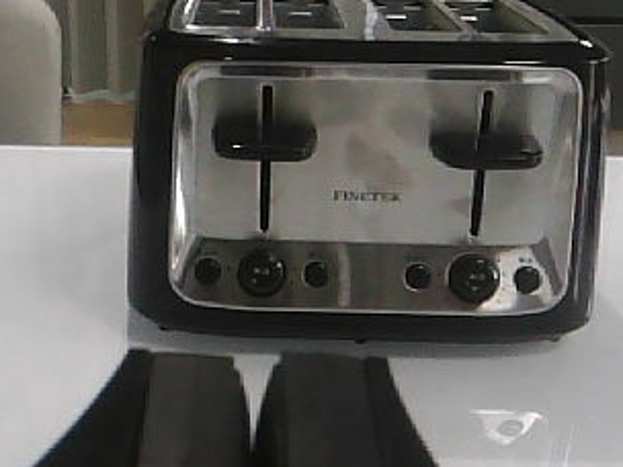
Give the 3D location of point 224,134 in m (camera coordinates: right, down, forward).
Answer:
(-0.045, -0.051, 0.514)

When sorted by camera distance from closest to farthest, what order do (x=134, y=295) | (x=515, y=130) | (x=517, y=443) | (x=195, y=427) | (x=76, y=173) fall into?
(x=195, y=427) → (x=517, y=443) → (x=515, y=130) → (x=134, y=295) → (x=76, y=173)

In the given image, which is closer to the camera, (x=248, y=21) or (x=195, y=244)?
(x=195, y=244)

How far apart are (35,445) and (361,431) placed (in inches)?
15.53

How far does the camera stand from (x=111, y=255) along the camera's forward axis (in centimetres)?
67.9

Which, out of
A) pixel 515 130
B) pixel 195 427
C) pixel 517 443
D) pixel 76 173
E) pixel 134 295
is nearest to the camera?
pixel 195 427

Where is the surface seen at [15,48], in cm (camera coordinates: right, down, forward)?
(-46.9, -29.4, 156.4)

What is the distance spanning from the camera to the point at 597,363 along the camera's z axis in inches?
22.49

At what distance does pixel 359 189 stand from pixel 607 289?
0.716 ft

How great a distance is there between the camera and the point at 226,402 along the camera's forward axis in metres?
0.107

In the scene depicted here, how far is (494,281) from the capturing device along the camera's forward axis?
549mm

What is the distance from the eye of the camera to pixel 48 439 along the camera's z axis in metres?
0.470

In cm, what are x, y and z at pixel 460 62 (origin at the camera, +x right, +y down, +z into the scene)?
(7.5, -8.7, 51.0)

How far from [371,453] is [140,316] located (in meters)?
0.510

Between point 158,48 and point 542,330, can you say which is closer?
point 158,48

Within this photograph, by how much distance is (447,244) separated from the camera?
551 mm

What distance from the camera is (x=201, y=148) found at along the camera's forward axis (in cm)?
52.1

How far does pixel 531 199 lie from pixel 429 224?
2.17 inches

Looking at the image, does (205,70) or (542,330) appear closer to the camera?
(205,70)

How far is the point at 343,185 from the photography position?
0.535m

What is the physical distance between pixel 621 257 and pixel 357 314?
0.848ft

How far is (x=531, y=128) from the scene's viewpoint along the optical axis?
52.6 cm

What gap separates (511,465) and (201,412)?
392 mm
